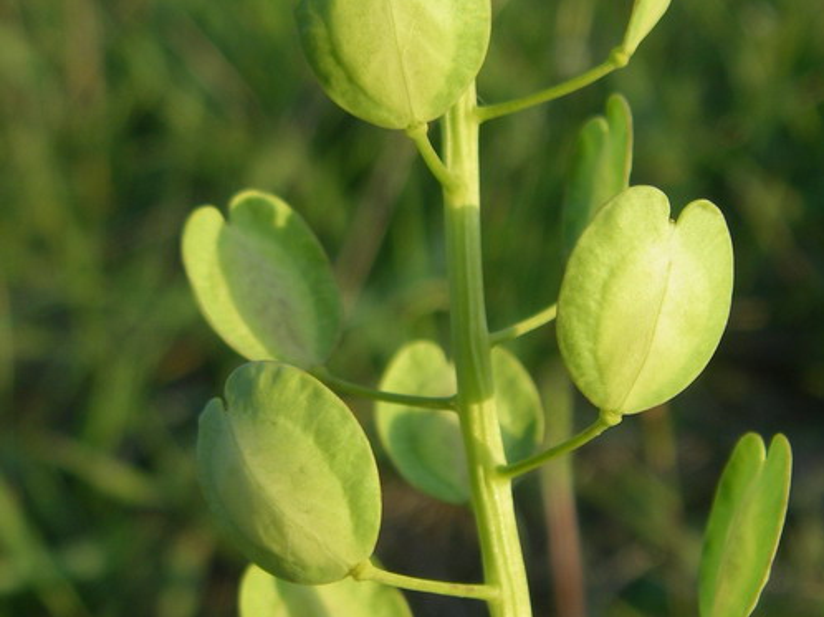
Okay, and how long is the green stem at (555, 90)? 0.4 inches
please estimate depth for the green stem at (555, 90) 4.9 inches
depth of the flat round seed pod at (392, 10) 4.5 inches
